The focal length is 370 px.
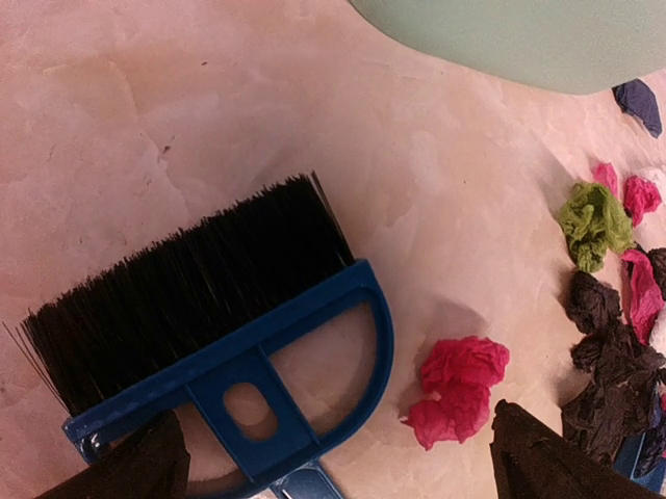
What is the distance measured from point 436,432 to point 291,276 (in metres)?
0.07

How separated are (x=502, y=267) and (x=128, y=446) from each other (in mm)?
144

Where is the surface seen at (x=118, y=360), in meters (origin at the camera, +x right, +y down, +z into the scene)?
(-0.062, 0.032, 0.090)

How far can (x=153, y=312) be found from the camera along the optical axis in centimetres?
9.5

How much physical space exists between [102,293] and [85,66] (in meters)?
0.08

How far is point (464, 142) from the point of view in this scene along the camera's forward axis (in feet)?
0.46

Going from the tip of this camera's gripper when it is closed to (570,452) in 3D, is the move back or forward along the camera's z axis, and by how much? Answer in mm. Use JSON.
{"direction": "back", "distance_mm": 33}

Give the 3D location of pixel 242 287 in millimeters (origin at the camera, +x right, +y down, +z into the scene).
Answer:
(-26, 11, 105)

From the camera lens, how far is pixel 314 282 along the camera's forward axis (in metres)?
0.11

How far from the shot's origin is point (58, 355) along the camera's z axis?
8.4cm

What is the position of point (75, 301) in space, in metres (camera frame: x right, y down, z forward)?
(-0.075, 0.015, 0.088)

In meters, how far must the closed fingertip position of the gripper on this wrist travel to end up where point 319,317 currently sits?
0.04

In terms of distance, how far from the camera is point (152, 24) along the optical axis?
10.3cm

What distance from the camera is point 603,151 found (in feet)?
0.60

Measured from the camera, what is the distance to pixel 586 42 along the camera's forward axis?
106 mm

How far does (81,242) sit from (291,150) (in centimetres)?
7.3

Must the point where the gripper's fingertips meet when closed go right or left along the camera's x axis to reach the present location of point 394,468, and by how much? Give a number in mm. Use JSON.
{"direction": "right", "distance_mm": 21}

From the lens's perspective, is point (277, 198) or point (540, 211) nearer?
point (277, 198)

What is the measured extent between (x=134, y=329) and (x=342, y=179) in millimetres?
81

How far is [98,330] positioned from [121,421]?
2.7cm

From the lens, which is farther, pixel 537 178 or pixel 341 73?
pixel 537 178

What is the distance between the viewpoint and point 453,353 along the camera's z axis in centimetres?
12.0

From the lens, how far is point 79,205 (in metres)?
0.09

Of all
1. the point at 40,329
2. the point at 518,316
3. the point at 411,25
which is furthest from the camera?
the point at 518,316

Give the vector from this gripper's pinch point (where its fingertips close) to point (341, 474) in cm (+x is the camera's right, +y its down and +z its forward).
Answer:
(0.1, 2.7, 1.8)

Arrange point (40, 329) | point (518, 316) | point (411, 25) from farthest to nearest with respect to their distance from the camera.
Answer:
point (518, 316)
point (411, 25)
point (40, 329)
